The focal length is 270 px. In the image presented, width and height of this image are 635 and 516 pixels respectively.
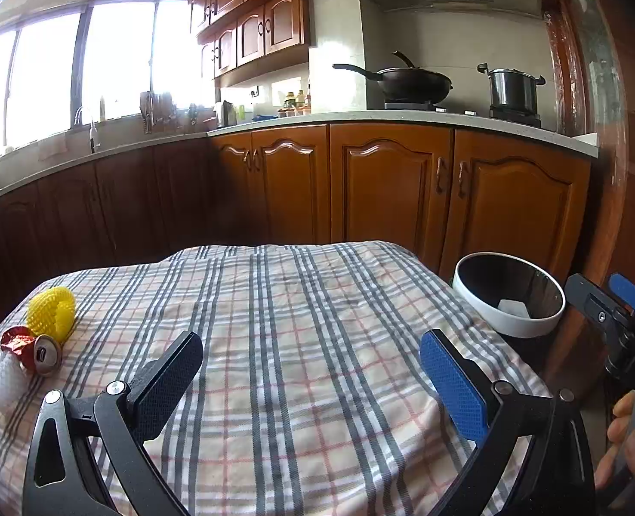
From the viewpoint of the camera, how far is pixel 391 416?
18.9 cm

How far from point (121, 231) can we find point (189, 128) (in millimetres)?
913

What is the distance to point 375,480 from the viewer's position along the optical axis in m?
0.131

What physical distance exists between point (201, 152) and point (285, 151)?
0.664 metres

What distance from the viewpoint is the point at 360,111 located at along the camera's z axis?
0.788m

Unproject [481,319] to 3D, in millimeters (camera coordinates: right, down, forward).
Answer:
(206, 78, 282)

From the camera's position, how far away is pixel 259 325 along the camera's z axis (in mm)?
309

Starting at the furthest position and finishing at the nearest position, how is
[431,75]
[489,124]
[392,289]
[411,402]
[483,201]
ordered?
1. [431,75]
2. [483,201]
3. [489,124]
4. [392,289]
5. [411,402]

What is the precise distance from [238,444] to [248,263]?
31.9cm

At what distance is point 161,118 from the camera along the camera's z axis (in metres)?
1.400

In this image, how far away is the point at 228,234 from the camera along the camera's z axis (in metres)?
1.572

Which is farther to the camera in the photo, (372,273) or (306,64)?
(306,64)

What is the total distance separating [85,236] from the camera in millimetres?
980

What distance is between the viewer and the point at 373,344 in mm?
274

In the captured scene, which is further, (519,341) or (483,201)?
(483,201)

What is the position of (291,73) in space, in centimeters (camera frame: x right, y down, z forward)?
(-17.2, -126.6, 150.1)

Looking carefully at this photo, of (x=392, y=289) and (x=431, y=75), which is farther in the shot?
(x=431, y=75)

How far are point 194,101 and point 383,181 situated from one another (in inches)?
62.47

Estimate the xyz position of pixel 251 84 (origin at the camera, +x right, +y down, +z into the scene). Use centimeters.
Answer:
(-52.0, -138.7, 174.4)

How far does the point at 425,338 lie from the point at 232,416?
18.0 centimetres

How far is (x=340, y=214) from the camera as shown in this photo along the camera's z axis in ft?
3.337

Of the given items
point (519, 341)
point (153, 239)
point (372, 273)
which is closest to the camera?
point (519, 341)

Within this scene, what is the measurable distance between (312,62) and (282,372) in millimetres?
1442
